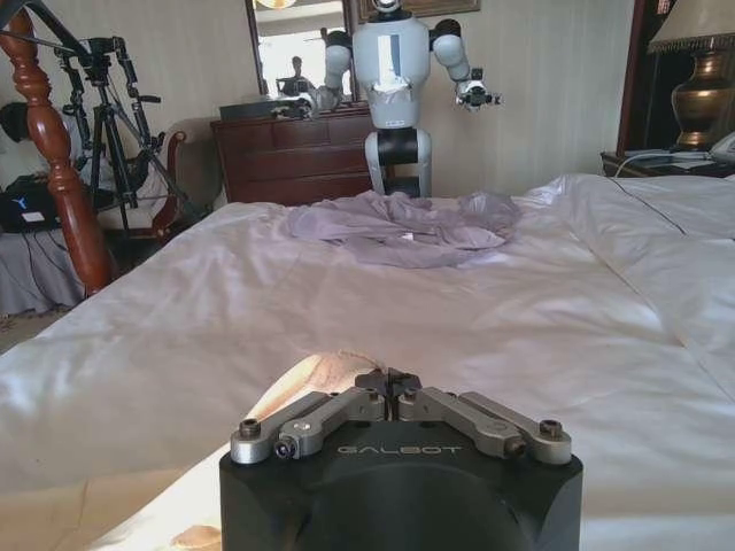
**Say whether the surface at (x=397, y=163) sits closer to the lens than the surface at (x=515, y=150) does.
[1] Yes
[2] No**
1

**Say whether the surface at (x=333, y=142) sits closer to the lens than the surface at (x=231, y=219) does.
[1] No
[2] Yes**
1

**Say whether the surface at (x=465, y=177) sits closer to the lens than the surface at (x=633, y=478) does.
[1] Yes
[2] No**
2

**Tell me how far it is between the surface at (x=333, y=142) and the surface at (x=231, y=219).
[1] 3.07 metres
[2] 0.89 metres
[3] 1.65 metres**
3

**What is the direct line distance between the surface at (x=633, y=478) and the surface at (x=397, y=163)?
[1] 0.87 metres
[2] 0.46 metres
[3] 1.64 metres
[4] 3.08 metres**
3

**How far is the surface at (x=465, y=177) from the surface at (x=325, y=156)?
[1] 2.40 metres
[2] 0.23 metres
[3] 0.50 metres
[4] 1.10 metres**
4

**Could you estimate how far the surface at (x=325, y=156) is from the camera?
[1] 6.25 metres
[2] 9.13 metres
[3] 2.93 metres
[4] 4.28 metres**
3

